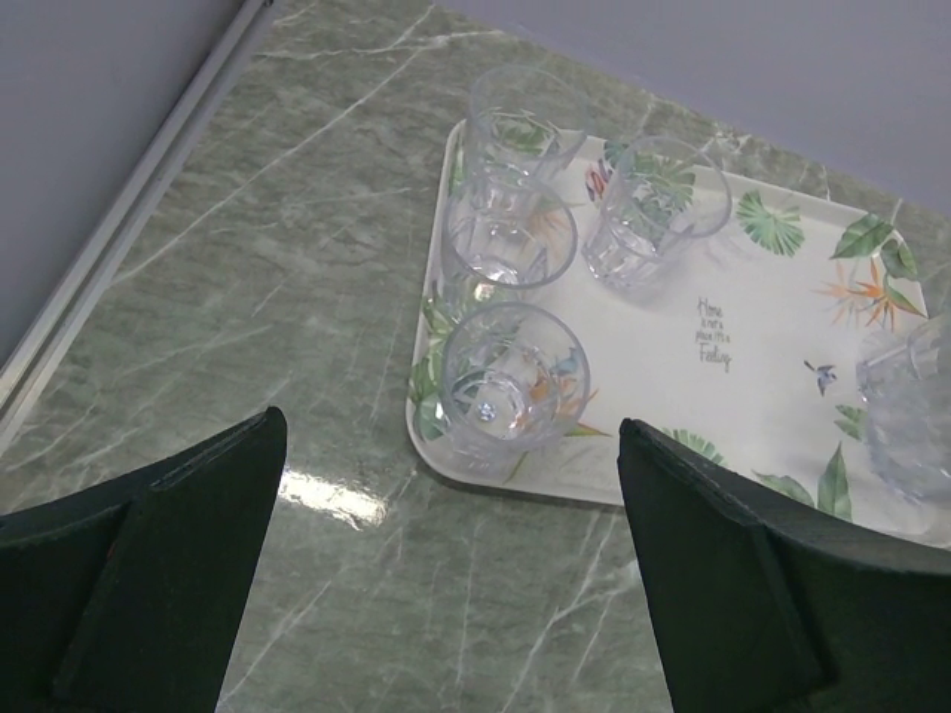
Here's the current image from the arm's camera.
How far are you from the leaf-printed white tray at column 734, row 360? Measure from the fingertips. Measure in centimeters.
~38 centimeters

